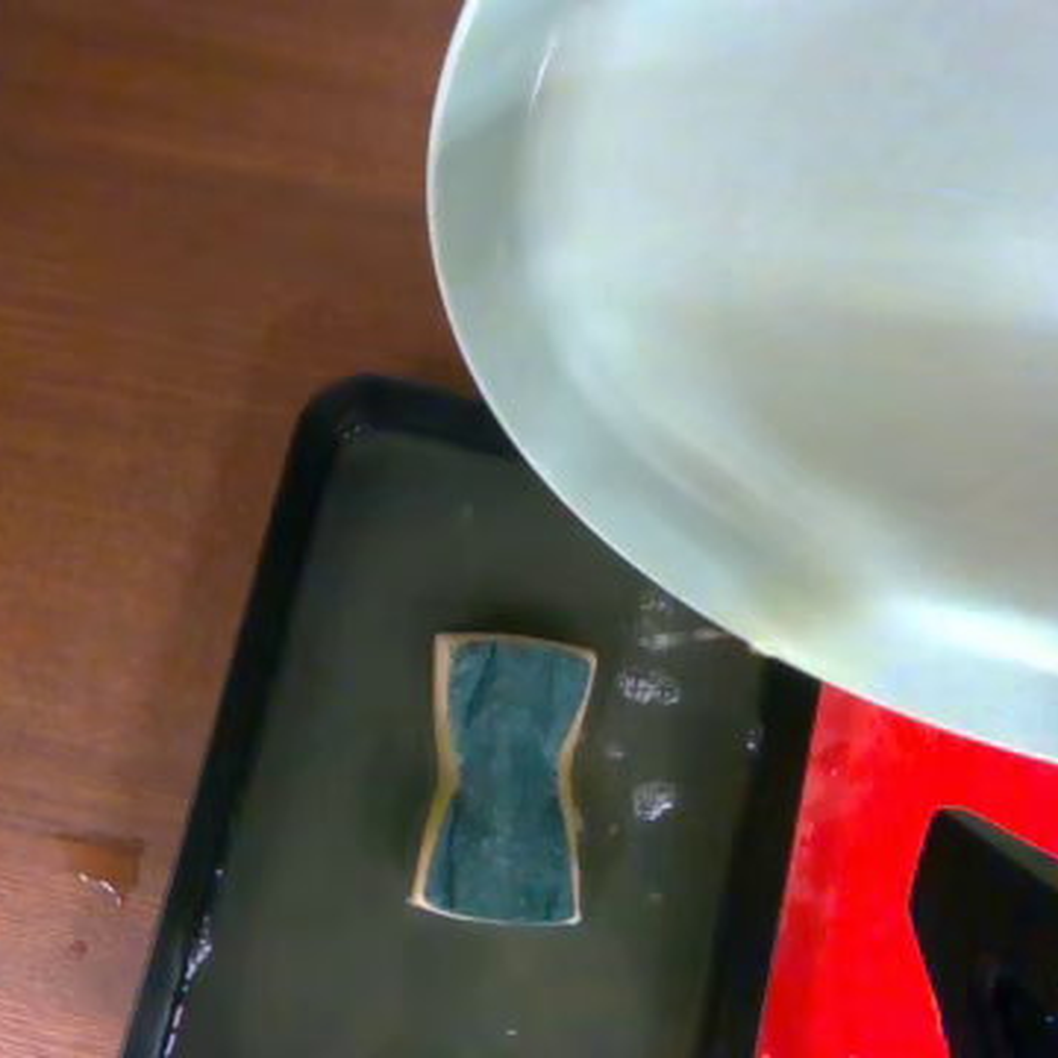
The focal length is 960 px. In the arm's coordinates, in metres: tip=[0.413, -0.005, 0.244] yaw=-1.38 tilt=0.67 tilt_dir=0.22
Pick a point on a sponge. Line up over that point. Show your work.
Sponge: pixel (498, 862)
Spot straight below the gripper: (462, 776)
Gap right in the picture ≈ 0.011 m
Gap up in the picture ≈ -0.027 m
Picture right, in the arm's axes = (cos(yaw), sin(yaw)) = (cos(-1.38), sin(-1.38)) = (0.190, -0.982)
Picture up, in the arm's axes = (-sin(yaw), cos(yaw)) = (0.982, 0.190)
Move = gap right × picture right + gap up × picture up = 0.011 × (0.190, -0.982) + (-0.027) × (0.982, 0.190) = (-0.024, -0.016) m
New position = tip + move = (0.413, -0.005) + (-0.024, -0.016) = (0.389, -0.021) m
Length of the move = √((-0.024)² + (-0.016)²) = 0.029 m
Lined up before the move (within 0.02 m)? 0.029 ≥ 0.02, so no
